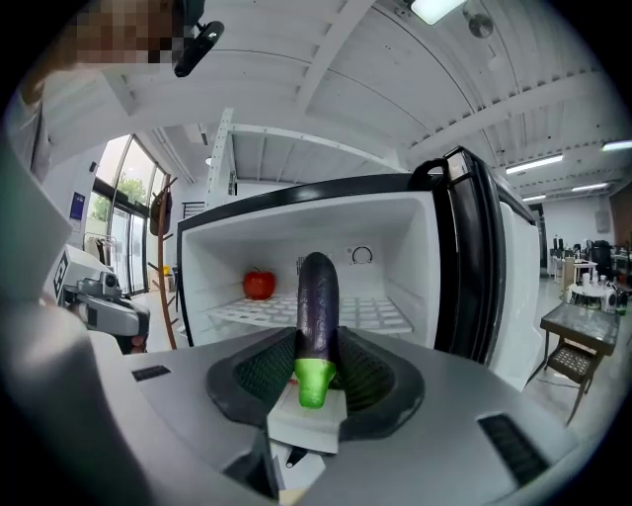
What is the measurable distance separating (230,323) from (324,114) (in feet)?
6.860

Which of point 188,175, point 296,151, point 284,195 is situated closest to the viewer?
point 284,195

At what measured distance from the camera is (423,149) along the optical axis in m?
1.791

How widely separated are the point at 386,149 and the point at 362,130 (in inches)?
17.42

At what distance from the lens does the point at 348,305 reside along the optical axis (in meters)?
0.281

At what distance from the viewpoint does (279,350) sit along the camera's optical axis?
0.277 ft

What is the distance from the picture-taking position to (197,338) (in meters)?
0.219

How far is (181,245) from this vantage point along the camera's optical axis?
0.218m

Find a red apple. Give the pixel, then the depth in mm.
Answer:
(258, 284), 338 mm

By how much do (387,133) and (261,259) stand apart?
8.126ft

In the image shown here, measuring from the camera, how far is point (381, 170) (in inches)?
42.16

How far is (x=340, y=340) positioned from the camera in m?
0.100

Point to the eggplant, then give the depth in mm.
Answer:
[317, 302], 115 mm

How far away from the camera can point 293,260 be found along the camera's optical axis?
15.22 inches

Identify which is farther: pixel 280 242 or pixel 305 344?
pixel 280 242

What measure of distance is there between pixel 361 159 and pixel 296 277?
98.1 cm

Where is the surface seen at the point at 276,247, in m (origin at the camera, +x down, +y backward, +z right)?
(-0.014, -0.396, -0.109)

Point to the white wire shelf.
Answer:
[366, 314]

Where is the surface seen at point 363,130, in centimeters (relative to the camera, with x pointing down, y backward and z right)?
(-162.1, -161.8, 62.1)

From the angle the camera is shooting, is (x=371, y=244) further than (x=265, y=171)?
No
